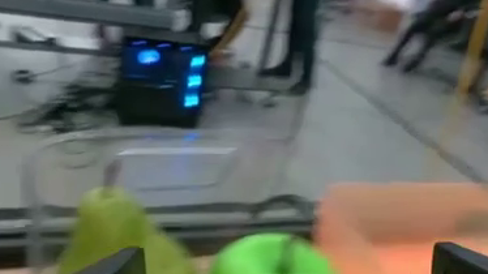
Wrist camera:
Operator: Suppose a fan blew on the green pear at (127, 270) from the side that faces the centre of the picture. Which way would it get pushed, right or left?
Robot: Left
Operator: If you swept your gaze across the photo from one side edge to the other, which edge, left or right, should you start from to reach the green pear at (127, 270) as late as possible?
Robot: Right
